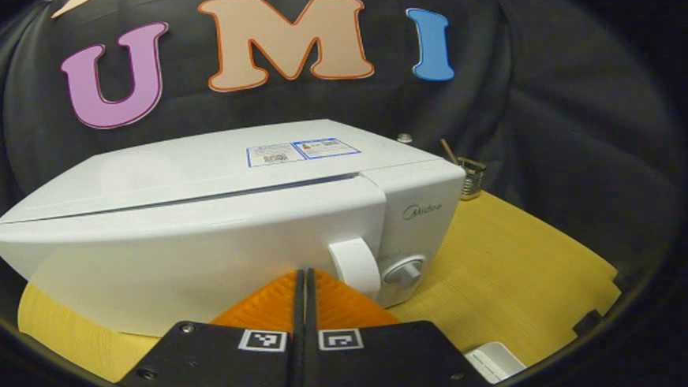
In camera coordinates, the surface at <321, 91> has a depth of 496 millimeters.
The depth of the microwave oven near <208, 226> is 105 millimeters.
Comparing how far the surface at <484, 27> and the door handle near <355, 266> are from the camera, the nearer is the door handle near <355, 266>.
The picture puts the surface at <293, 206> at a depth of 121 millimeters.
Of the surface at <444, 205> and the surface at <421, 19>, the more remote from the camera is the surface at <421, 19>.
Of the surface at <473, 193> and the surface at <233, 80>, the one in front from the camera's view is the surface at <233, 80>.
